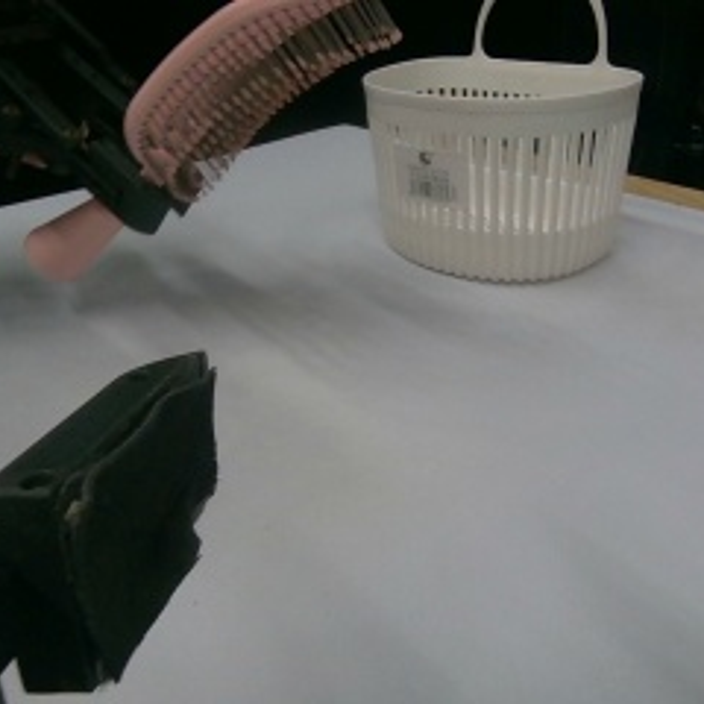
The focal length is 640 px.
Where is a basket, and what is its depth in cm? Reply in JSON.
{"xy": [506, 162], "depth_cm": 31.9}
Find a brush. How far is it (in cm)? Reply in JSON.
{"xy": [236, 74], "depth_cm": 23.2}
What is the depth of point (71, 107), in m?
0.295
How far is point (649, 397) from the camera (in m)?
0.268
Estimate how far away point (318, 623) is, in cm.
18.5
